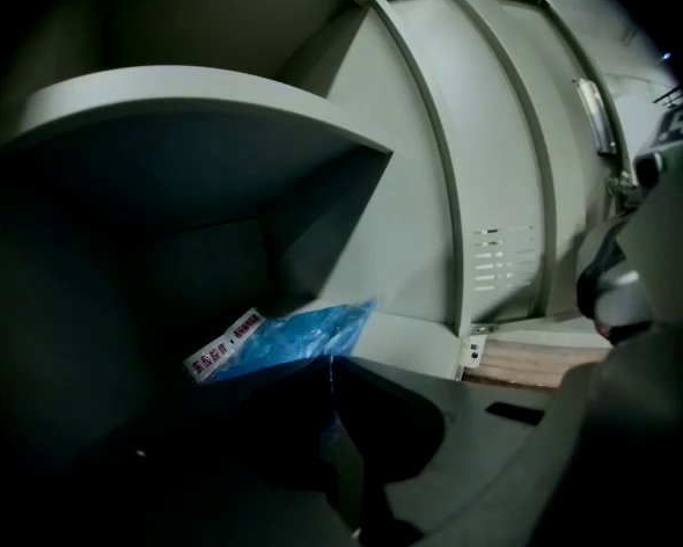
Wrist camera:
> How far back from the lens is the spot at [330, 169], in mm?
Along the camera's viewing axis, the spot at [330, 169] is 218 mm out.
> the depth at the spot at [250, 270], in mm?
The estimated depth of the spot at [250, 270] from the camera is 395 mm.
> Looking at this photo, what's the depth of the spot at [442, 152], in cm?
The camera sees the spot at [442, 152] at a depth of 12.6 cm.
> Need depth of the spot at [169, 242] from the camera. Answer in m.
The spot at [169, 242] is at a depth of 0.255 m.
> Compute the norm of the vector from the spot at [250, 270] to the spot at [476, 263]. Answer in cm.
The distance of the spot at [250, 270] from the spot at [476, 263] is about 43.0 cm.
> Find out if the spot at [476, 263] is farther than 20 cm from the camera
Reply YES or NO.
NO.
